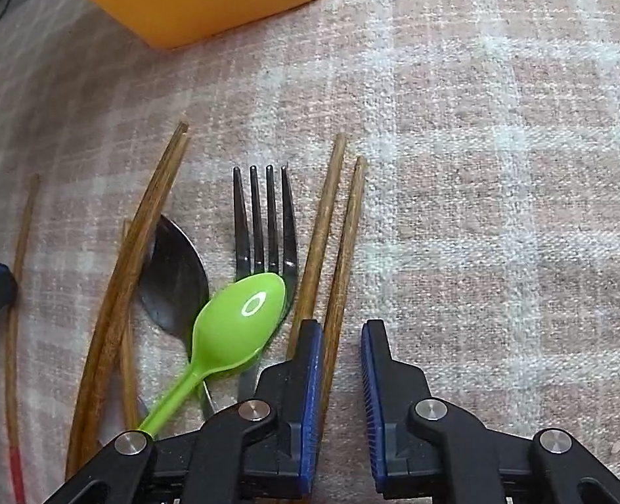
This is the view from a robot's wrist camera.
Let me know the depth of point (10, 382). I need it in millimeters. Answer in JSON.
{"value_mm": 195}
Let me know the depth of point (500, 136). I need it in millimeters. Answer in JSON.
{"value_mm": 126}
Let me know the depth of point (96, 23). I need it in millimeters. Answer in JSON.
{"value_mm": 231}
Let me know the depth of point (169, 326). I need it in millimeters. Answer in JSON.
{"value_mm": 156}
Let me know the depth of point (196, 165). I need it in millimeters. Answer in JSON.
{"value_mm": 168}
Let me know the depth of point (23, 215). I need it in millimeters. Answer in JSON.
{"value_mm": 214}
